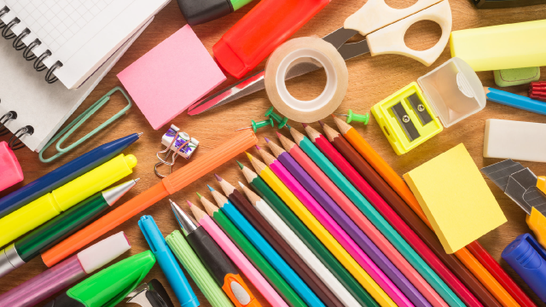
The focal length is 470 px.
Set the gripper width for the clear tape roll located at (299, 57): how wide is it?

About 48 mm.

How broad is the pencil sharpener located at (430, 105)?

Best guess: 33 mm.

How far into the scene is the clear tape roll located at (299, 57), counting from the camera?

Roughly 273 mm from the viewpoint.

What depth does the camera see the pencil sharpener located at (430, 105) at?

277 mm.

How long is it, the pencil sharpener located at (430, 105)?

Estimated 64 mm.

